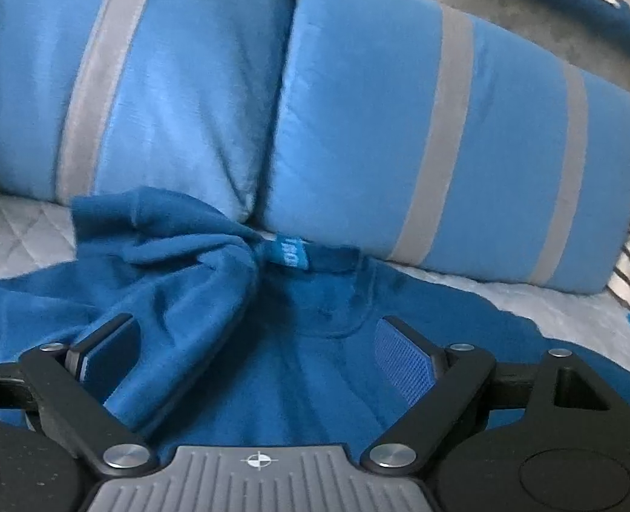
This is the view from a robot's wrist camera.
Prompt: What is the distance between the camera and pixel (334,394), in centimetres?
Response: Approximately 32.1 cm.

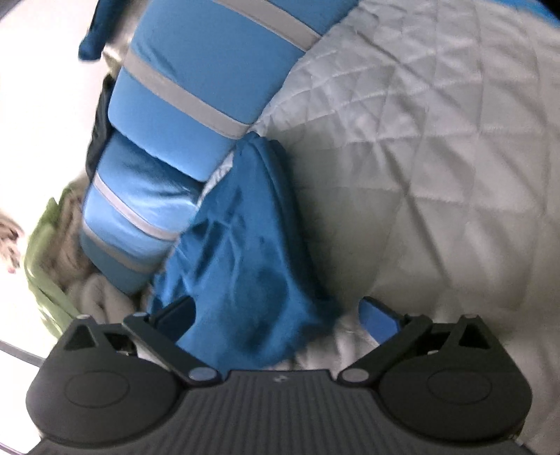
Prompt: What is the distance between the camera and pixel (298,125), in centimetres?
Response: Approximately 30.9 cm.

